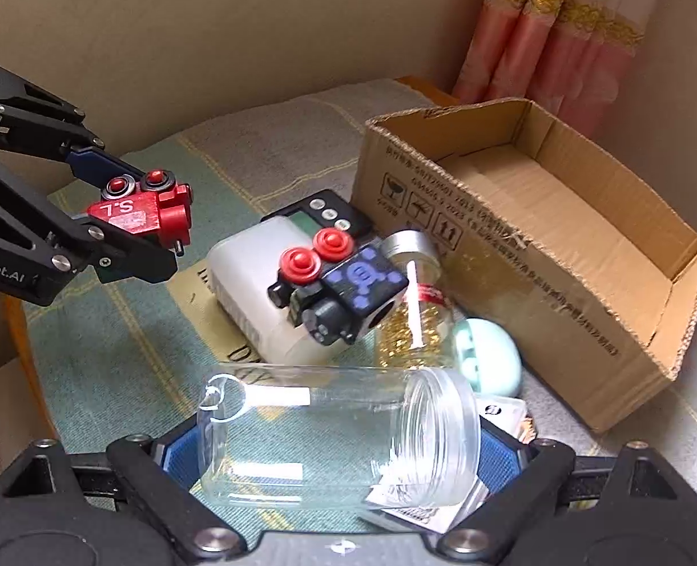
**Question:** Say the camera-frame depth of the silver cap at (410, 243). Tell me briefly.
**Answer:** Looks like 263 mm.

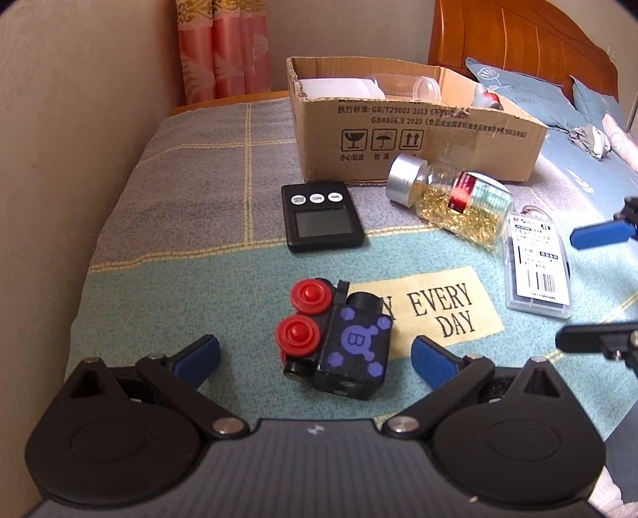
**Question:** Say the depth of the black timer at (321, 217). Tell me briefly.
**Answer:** Looks like 211 mm.

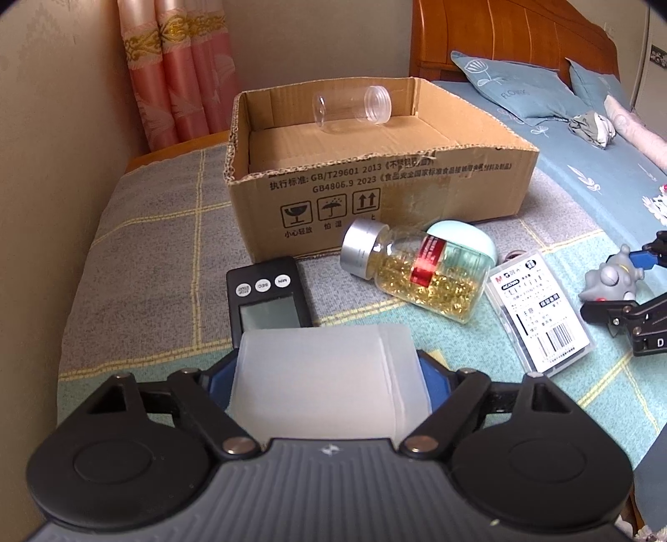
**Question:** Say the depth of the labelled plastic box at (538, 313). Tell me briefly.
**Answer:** Looks like 176 mm.

